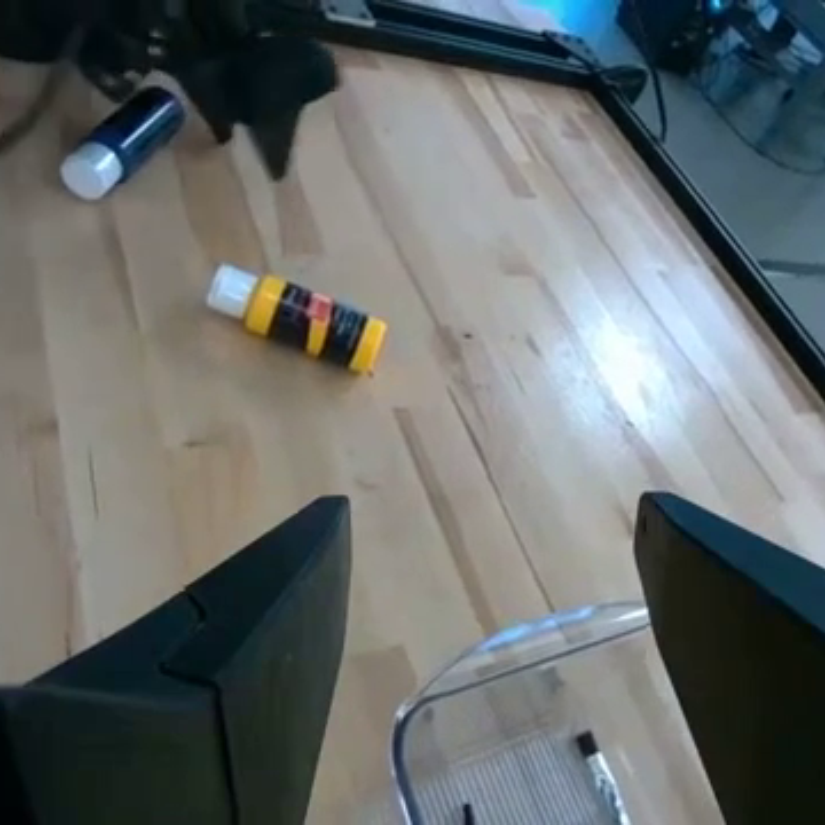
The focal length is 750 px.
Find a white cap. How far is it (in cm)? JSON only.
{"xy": [90, 170], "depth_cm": 43.6}
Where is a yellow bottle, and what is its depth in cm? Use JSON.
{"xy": [289, 312], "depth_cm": 42.0}
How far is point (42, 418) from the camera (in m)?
0.355
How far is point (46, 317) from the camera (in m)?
0.390
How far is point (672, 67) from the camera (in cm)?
350.1
